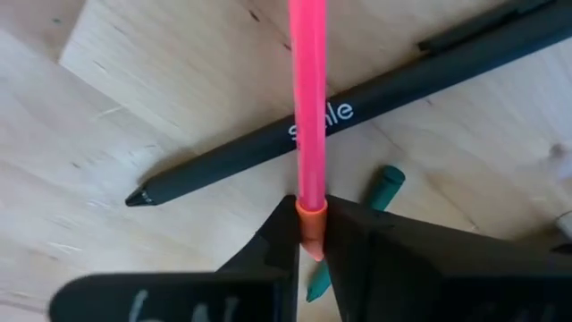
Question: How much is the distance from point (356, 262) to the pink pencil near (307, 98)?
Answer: roughly 4.2 centimeters

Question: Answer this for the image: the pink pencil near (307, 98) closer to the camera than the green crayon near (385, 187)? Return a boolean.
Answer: True

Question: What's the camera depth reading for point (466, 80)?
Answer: Estimated at 8.4 centimeters.

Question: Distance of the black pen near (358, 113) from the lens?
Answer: 8.2 centimeters, roughly.

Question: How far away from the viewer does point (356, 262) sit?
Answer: It's 7.0 centimeters away.

